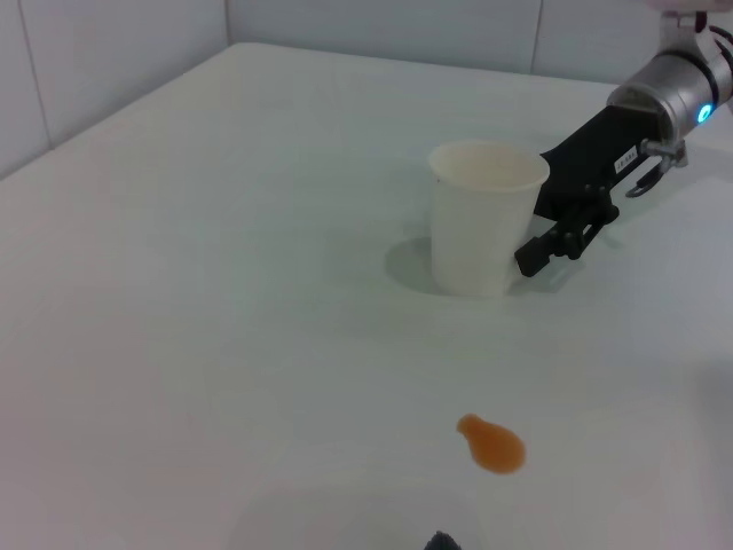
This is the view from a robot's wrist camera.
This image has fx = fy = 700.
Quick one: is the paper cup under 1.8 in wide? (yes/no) No.
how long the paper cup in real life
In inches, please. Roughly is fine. 4 in.
